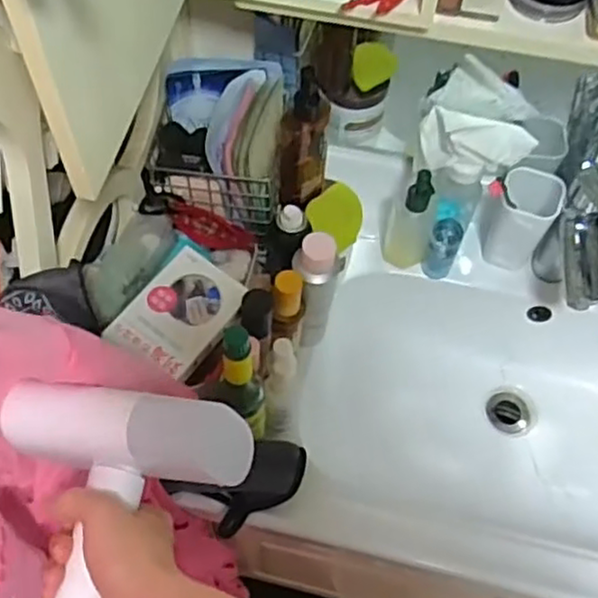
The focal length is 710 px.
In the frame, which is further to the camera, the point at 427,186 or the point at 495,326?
the point at 495,326

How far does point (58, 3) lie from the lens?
405mm

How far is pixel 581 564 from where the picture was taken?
76.1 centimetres

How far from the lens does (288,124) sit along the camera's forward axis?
74.8 centimetres

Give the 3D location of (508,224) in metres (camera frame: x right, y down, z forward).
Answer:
(0.257, -0.091, 0.882)

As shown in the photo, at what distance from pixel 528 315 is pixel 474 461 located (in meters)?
0.219

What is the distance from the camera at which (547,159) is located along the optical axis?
883 millimetres

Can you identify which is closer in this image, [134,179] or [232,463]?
[232,463]

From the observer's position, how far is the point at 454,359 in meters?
1.019

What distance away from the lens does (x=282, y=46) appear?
0.847 m

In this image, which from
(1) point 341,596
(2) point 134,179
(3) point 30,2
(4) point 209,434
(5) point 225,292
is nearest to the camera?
(3) point 30,2

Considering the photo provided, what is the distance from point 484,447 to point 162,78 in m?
0.637

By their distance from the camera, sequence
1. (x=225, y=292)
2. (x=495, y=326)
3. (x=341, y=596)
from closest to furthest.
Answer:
(x=225, y=292), (x=495, y=326), (x=341, y=596)

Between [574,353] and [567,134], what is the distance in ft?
0.935

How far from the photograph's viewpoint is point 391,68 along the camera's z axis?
3.049 ft

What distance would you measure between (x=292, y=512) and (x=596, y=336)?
0.469 meters

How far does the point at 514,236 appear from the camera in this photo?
2.910ft

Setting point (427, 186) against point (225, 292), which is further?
point (427, 186)

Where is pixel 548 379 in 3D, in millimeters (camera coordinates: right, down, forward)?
(343, 111, 974)

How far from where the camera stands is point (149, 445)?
469 mm

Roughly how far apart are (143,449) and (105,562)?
0.078 metres

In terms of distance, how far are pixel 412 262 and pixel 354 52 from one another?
27.5 cm

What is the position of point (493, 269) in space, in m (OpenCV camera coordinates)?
(0.250, -0.037, 0.918)
